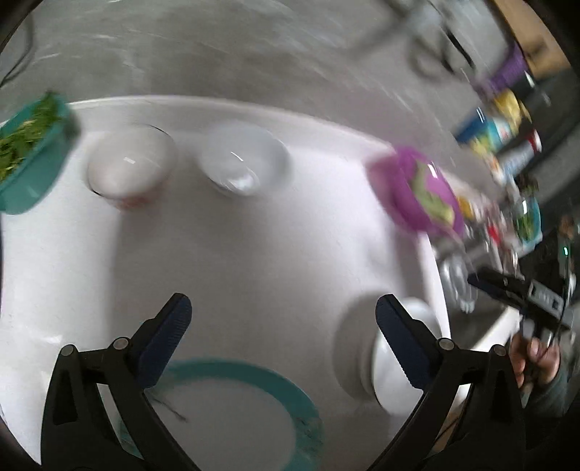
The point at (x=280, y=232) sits 276 millimetres from the camera.
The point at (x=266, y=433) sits 180 millimetres from the camera.
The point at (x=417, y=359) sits 63 millimetres from the camera.
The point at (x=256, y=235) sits 262 millimetres from the camera.
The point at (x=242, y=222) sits 262 millimetres from the camera.
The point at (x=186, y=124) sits 303 millimetres from the camera.
